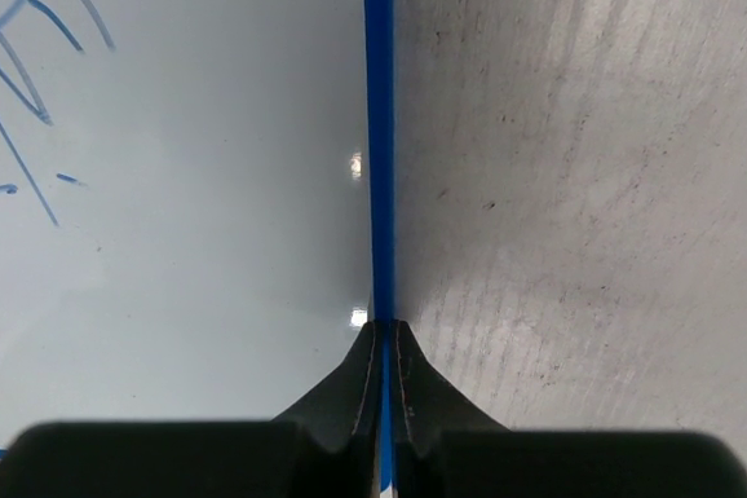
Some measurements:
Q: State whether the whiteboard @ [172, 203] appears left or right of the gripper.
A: left
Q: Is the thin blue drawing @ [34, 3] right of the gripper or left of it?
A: left
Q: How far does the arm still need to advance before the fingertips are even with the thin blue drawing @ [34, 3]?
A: 3.8 cm
